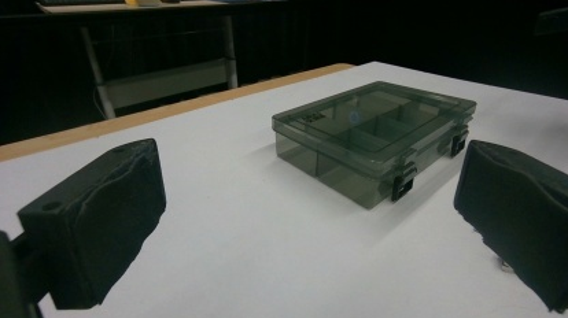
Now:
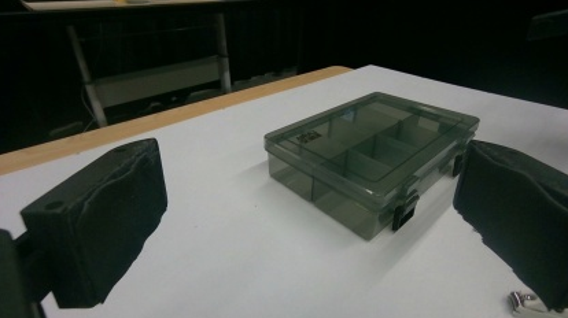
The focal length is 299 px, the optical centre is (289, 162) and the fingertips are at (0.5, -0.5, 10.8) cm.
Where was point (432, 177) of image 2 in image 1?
[431, 156]
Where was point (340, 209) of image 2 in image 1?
[344, 182]
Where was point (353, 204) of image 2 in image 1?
[356, 178]
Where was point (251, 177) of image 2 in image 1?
[259, 157]
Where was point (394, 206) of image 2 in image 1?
[393, 176]
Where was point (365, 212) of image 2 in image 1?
[367, 183]
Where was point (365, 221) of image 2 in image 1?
[367, 193]
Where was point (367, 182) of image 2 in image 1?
[367, 153]
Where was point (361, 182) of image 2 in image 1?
[362, 153]
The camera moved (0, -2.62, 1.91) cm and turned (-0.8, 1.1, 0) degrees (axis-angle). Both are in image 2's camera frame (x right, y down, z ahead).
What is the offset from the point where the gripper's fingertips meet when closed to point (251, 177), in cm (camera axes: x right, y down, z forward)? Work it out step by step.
In image 1: (259, 157)
Lens distortion: small
With the camera's turn undone = (259, 157) rotated by (0.8, -1.1, 0) degrees = (253, 153)
Parallax in y = 153 - 177 = -24 px
Pixels from centre = 153 - 162 = -9 px
Depth = (focal length * move down - pixels from centre * move ahead) / parallax = (299 * (-2.62) - (-9) * 1.91) / (-24) = (-783.38 - (-17.19)) / (-24) = -766.19 / (-24) = 31.9 cm
Right of the camera = (x - centre x) * depth / focal length = (251 - 289) * 31.9 / 299 = -4.1 cm
Down from the camera = (y - centre y) * depth / focal length = (177 - 162) * 31.9 / 299 = 1.6 cm
Offset = (right, down, depth) - fingertips = (-4.1, 1.6, 31.9) - (0.5, -0.5, 10.8) = (-4.6, 2.1, 21.1) cm
Is that point where the fingertips would close? no
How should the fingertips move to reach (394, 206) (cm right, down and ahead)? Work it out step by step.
In image 1: (393, 176)
Lens distortion: small
With the camera's turn undone = (393, 176) rotated by (0.8, -1.1, 0) degrees = (387, 172)
Parallax in y = 172 - 206 = -34 px
Pixels from centre = 172 - 162 = 10 px
Depth = (focal length * move down - pixels from centre * move ahead) / parallax = (299 * (-2.62) - 10 * 1.91) / (-34) = (-783.38 - 19.1) / (-34) = -802.48 / (-34) = 23.6 cm
Right of the camera = (x - centre x) * depth / focal length = (394 - 289) * 23.6 / 299 = 8.3 cm
Down from the camera = (y - centre y) * depth / focal length = (206 - 162) * 23.6 / 299 = 3.5 cm
Offset = (right, down, depth) - fingertips = (8.3, 3.5, 23.6) - (0.5, -0.5, 10.8) = (7.8, 4.0, 12.8) cm
Is that point where the fingertips would close? no
